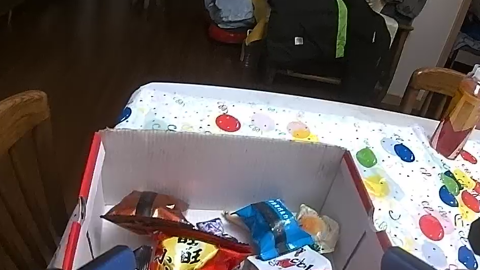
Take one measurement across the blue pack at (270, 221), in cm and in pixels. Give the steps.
True span ~ 6.4 cm
Opposite edges: (260, 202), (287, 252)
Apparent span = sqrt((287 - 260)**2 + (252 - 202)**2) = 57 px
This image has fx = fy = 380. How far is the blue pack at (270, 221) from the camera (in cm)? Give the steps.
Distance from the camera = focal length * true span / apparent span = 380 * 6.4 / 57 = 42.7 cm
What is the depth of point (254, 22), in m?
2.55
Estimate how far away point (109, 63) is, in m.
2.14
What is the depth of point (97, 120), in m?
1.71
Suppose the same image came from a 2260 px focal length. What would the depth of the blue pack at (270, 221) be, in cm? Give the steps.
Distance from the camera = focal length * true span / apparent span = 2260 * 6.4 / 57 = 253.8 cm
